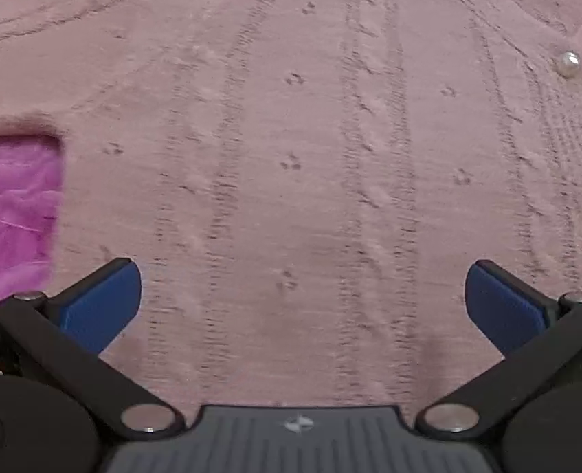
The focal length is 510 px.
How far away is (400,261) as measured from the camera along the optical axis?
194 mm

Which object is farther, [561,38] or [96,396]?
[561,38]

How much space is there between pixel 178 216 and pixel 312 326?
2.72 inches

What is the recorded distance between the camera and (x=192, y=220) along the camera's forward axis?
0.203 metres

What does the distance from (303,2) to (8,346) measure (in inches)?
9.11

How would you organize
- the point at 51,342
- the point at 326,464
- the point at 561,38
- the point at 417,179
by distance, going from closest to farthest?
1. the point at 326,464
2. the point at 51,342
3. the point at 417,179
4. the point at 561,38

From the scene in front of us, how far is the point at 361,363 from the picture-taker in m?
0.181

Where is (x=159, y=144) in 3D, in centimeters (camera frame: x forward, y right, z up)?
(21.6, -5.7, 3.9)

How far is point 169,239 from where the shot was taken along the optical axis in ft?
0.660

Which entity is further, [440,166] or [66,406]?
[440,166]

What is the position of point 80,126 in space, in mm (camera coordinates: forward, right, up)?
(214, -95, 46)

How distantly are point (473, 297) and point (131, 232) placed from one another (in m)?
0.133

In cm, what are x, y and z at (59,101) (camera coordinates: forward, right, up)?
(22.3, -11.2, 6.1)

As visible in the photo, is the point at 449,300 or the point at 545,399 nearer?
the point at 545,399

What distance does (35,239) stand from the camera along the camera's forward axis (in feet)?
0.678

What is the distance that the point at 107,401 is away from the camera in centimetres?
6.8

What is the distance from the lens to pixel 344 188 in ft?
0.676

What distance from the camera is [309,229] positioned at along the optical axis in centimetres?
20.1

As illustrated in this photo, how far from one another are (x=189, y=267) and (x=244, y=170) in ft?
0.152

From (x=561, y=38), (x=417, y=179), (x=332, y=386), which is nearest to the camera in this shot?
(x=332, y=386)

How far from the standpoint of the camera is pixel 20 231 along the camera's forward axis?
20.7cm

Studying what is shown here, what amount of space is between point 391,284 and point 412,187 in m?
0.042

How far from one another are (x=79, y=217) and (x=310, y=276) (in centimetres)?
9.5
